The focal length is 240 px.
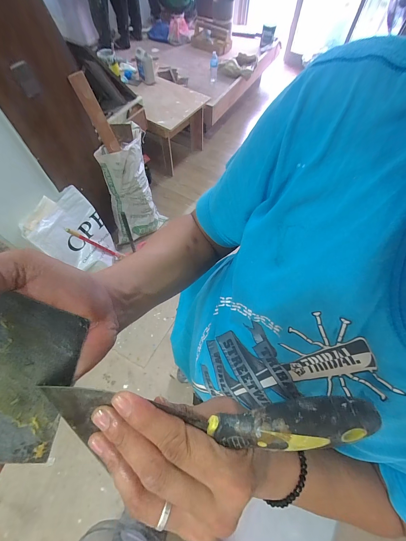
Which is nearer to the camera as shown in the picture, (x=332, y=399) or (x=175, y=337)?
(x=332, y=399)

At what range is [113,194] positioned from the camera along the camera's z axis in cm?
176.5

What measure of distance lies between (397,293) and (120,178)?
1787mm

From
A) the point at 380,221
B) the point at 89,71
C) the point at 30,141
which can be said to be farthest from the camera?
the point at 89,71

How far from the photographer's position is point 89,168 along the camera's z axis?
155.5 cm

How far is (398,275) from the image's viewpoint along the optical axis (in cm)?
16.8

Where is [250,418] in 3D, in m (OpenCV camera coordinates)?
(0.032, 0.101, 0.162)

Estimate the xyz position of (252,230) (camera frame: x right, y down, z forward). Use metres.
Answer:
(0.052, -0.042, 0.251)

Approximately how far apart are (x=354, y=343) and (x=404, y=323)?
0.147ft

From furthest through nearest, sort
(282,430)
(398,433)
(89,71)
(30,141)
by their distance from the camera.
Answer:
1. (89,71)
2. (30,141)
3. (398,433)
4. (282,430)

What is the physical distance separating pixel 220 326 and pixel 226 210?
0.159 m

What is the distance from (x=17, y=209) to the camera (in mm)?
1443

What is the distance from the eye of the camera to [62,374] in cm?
17.4

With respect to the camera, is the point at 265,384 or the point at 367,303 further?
the point at 265,384

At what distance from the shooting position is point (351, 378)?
211mm

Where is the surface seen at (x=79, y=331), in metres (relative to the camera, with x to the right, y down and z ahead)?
(-0.093, 0.046, 0.181)

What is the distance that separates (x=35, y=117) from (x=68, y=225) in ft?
1.895

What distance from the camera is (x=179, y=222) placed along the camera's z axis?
35.8 cm

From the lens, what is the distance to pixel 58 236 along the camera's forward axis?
1.462 m

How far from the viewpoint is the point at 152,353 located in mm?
1685

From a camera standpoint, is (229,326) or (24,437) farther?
(229,326)

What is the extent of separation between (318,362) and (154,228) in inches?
78.61

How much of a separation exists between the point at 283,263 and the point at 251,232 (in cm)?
4.8
